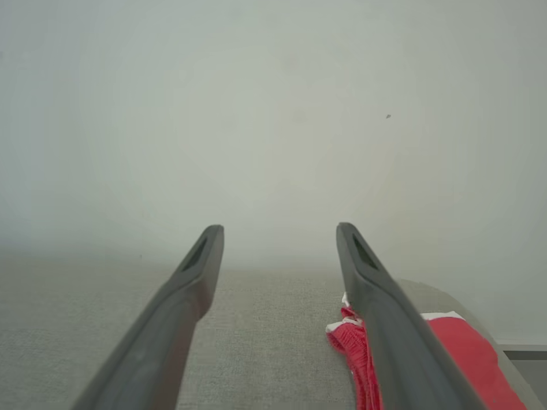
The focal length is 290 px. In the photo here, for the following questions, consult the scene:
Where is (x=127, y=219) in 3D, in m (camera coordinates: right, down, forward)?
(-0.259, 0.027, 0.519)

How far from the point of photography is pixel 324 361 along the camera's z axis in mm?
256

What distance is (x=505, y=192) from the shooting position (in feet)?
1.48

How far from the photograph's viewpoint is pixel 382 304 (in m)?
0.07

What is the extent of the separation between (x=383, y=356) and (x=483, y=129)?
48.7 centimetres

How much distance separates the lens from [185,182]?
0.49m

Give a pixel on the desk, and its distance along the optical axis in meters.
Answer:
(35, 319), 0.291 meters

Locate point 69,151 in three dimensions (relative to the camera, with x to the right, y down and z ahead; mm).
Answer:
(-329, -87, 479)

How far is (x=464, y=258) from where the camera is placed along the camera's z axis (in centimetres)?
49.9

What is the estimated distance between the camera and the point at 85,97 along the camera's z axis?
0.45 m

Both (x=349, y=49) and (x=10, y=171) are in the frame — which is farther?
(x=10, y=171)

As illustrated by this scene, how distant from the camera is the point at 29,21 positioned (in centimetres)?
41.5

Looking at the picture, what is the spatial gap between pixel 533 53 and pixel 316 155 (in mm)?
338

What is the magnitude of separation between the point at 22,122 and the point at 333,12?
1.638ft

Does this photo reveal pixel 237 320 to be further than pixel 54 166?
No

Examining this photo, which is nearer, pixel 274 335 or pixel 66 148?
pixel 274 335

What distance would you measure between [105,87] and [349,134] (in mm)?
370

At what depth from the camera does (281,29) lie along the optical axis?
398 millimetres

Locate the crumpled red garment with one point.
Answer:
(464, 353)
